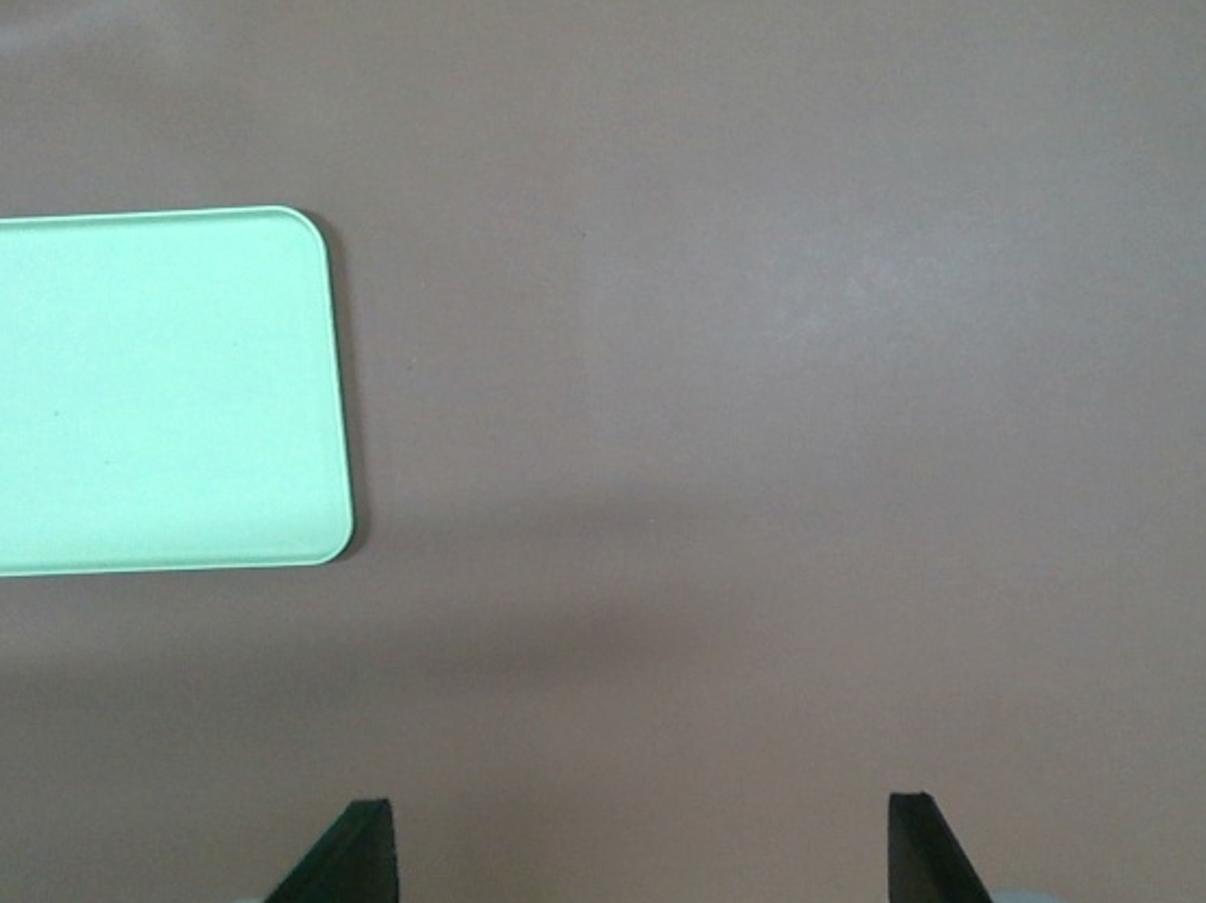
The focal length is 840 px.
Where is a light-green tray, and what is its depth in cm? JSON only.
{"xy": [176, 436], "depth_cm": 63.4}
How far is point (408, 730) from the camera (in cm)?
66.8
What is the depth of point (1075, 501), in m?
0.628
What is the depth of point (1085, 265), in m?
0.603
